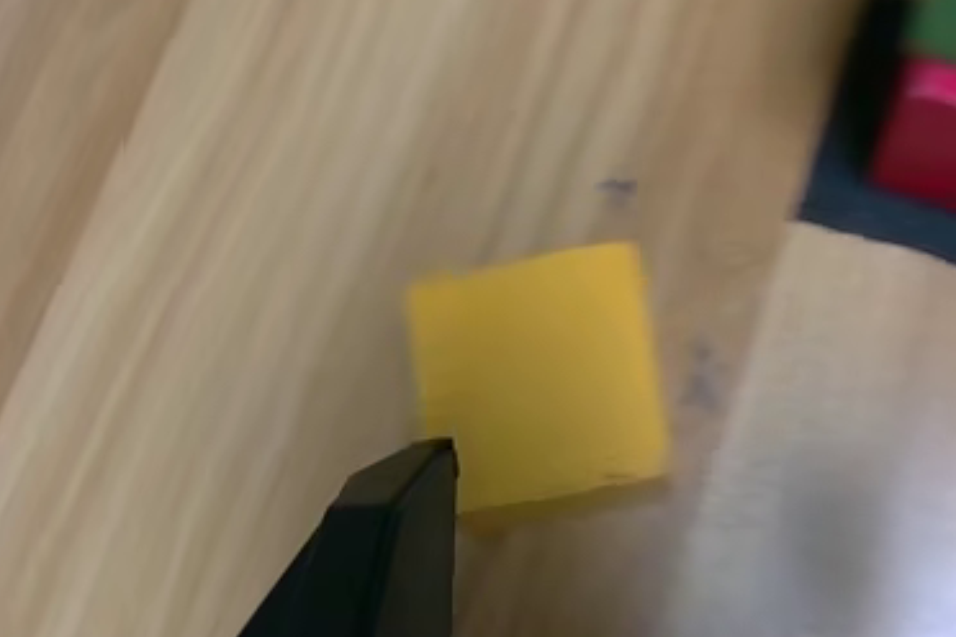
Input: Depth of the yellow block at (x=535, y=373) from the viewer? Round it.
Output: 16 cm
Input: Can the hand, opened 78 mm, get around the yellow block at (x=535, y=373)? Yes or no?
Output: Yes
